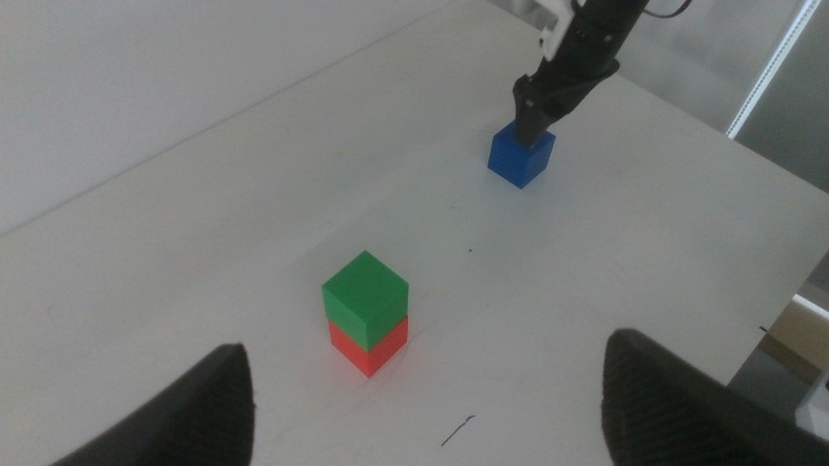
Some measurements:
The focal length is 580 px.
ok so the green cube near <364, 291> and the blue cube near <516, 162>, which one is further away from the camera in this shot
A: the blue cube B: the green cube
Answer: A
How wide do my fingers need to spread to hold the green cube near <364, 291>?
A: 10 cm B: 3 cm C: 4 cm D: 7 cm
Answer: D
